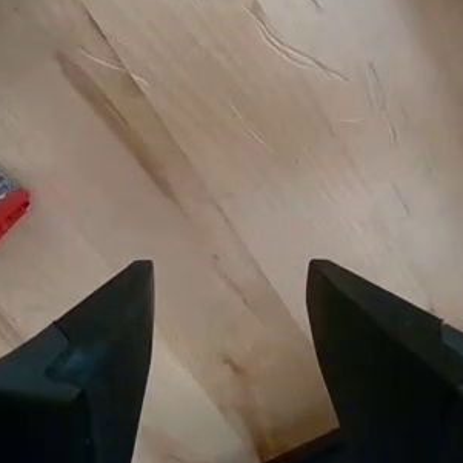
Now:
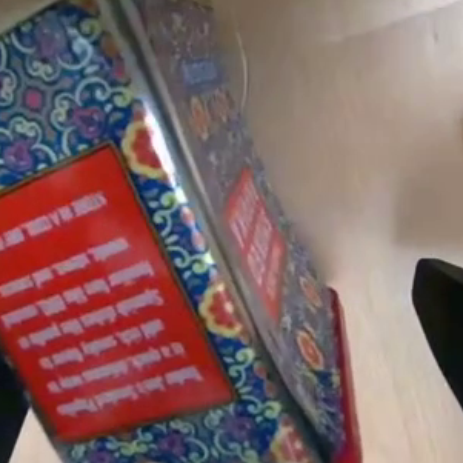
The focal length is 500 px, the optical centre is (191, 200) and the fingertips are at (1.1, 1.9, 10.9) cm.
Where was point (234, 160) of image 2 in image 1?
out of view
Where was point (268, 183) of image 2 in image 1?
out of view
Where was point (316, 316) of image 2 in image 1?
out of view
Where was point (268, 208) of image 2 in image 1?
out of view
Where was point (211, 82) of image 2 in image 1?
out of view
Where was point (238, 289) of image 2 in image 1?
out of view
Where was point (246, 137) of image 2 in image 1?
out of view
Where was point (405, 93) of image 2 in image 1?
[16, 50]
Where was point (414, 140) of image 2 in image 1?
[35, 81]
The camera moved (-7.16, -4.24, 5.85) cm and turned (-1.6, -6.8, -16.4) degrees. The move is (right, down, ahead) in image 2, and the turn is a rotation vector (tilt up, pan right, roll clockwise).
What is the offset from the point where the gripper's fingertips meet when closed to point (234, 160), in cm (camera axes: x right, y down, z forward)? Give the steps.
In image 1: out of view, so can't triangulate
Depth by eye ≈ 9.0 cm
Right of the camera = (x - centre x) · depth / focal length = (234 - 191) · 9.0 / 500 = 0.8 cm
Down from the camera = (y - centre y) · depth / focal length = (160 - 200) · 9.0 / 500 = -0.7 cm
From the fingertips = (right, down, depth) - fingertips = (0.8, -0.7, 9.0) - (1.1, 1.9, 10.9) = (-0.3, -2.6, -1.9) cm
Would the fingertips close on that exact spot? no
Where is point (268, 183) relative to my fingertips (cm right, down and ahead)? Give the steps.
In image 1: out of view, so can't triangulate
Depth by eye ≈ 12.0 cm
Right of the camera = (x - centre x) · depth / focal length = (268 - 191) · 12.0 / 500 = 1.8 cm
Down from the camera = (y - centre y) · depth / focal length = (183 - 200) · 12.0 / 500 = -0.4 cm
From the fingertips = (right, down, depth) - fingertips = (1.8, -0.4, 12.0) - (1.1, 1.9, 10.9) = (0.7, -2.3, 1.1) cm
Would the fingertips close on that exact spot? no
